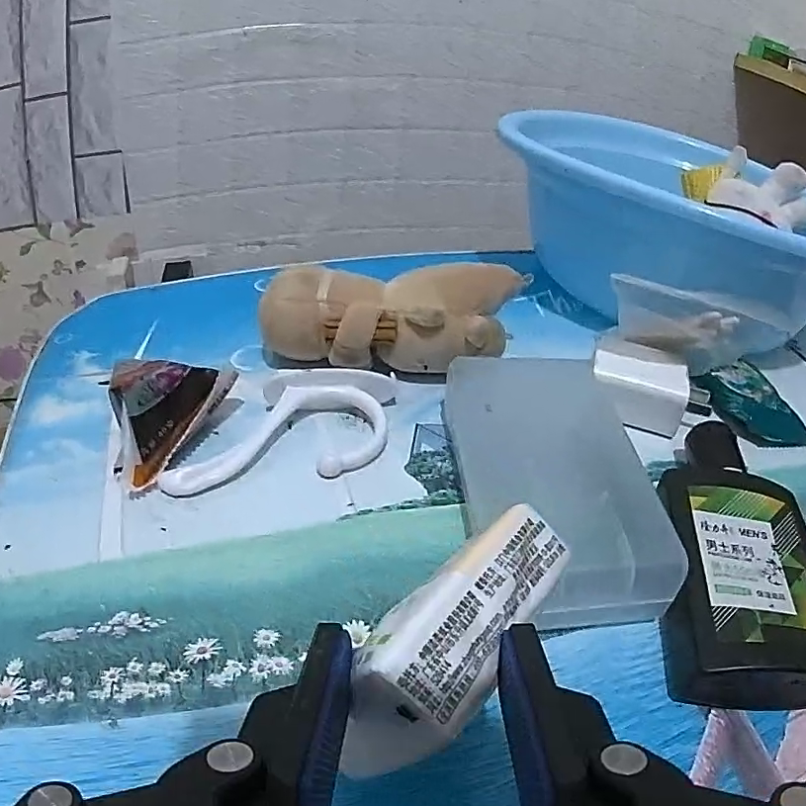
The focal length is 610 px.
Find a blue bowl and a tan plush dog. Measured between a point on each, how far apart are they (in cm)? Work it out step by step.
Blue bowl: pixel (610, 209), depth ≈ 26.4 cm
Tan plush dog: pixel (417, 320), depth ≈ 24.5 cm
Gap across the image ≈ 11.5 cm
Depth gap = 26.4 − 24.5 = 1.9 cm
Distance = √(gap across the image² + depth gap²) = √(11.5² + 1.9²) = 11.7 cm
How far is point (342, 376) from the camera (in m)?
0.25
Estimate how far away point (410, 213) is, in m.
0.81
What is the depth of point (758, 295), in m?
0.26
